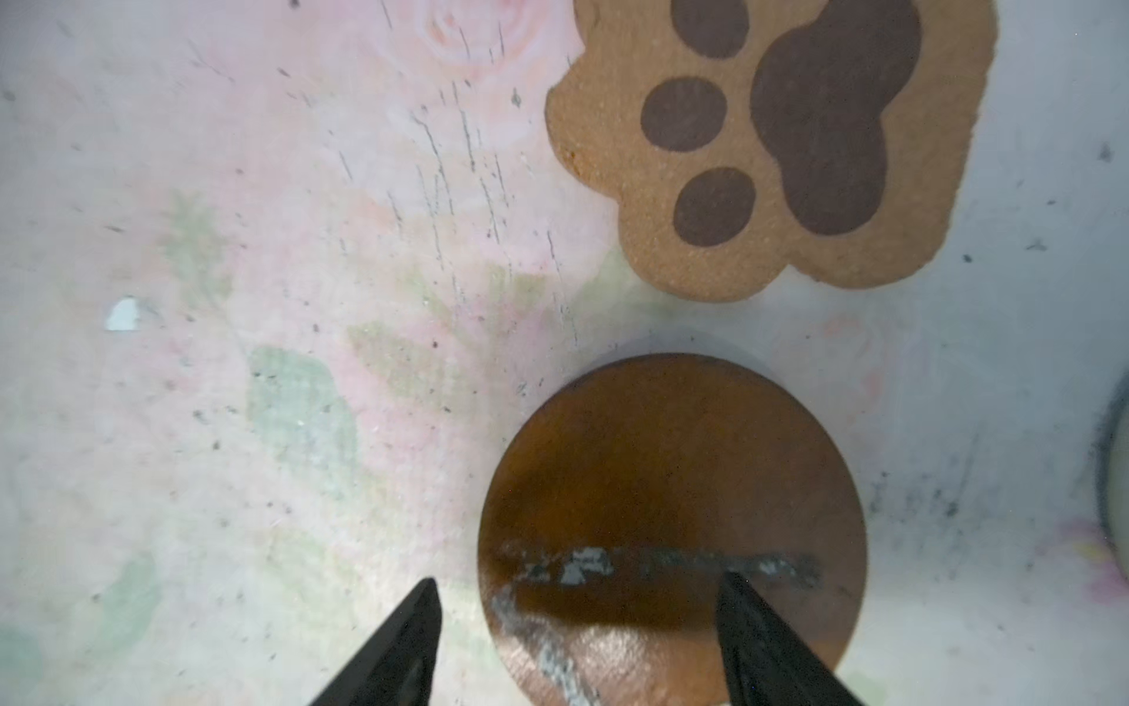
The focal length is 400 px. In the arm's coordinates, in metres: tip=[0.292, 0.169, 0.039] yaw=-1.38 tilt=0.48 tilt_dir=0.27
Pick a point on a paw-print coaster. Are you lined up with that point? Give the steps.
Paw-print coaster: pixel (770, 126)
Going straight down, the gripper lands at: (573, 566)
Error right in the image: about 0.057 m
Error up in the image: about 0.116 m
Image right, in the arm's axes = (cos(yaw), sin(yaw)) = (cos(-1.38), sin(-1.38)) = (0.190, -0.982)
Image up, in the arm's axes = (-sin(yaw), cos(yaw)) = (0.982, 0.190)
Move = error right * image right + error up * image up = 0.057 * (0.190, -0.982) + 0.116 * (0.982, 0.190) = (0.125, -0.034) m
Target = tip + move = (0.292, 0.169) + (0.125, -0.034) = (0.417, 0.135) m
Distance to move = sqrt(0.125^2 + (-0.034)^2) = 0.130 m
Lined up (within 0.02 m)? 0.130 >= 0.02, so no
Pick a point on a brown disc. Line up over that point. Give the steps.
Brown disc: pixel (672, 474)
Going straight down, the gripper lands at: (573, 566)
Error right in the image: about 0.027 m
Error up in the image: about 0.023 m
Image right, in the arm's axes = (cos(yaw), sin(yaw)) = (cos(-1.38), sin(-1.38)) = (0.190, -0.982)
Image up, in the arm's axes = (-sin(yaw), cos(yaw)) = (0.982, 0.190)
Move = error right * image right + error up * image up = 0.027 * (0.190, -0.982) + 0.023 * (0.982, 0.190) = (0.028, -0.022) m
Target = tip + move = (0.292, 0.169) + (0.028, -0.022) = (0.320, 0.147) m
Distance to move = sqrt(0.028^2 + (-0.022)^2) = 0.036 m
Already lined up (within 0.02 m)? 0.036 >= 0.02, so no
